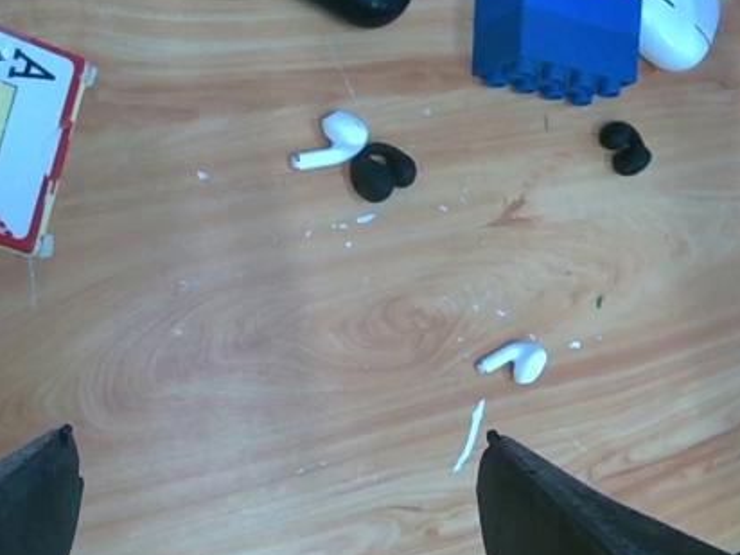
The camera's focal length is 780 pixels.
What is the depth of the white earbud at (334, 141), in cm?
29.7
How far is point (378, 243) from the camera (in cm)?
31.8
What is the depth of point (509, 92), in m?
0.34
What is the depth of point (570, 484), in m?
0.12
